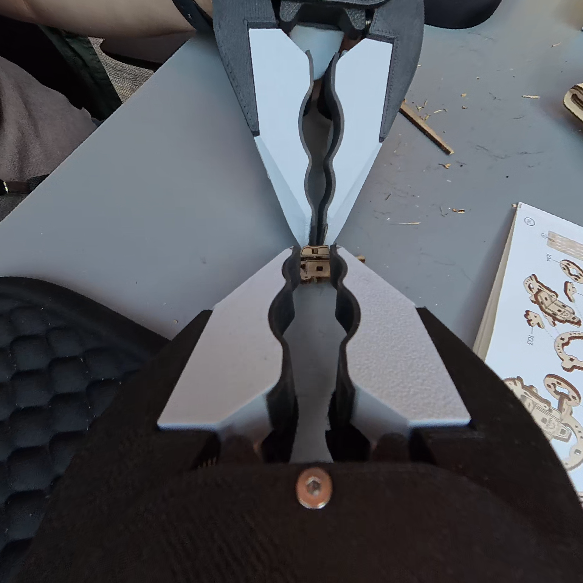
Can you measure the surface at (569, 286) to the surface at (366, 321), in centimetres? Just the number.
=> 14.5
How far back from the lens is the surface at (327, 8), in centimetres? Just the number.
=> 12.3
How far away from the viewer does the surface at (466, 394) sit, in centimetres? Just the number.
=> 6.7
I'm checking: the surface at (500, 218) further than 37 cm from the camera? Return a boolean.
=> false
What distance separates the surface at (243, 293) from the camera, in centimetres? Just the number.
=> 10.4
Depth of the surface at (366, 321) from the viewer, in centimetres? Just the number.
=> 8.9
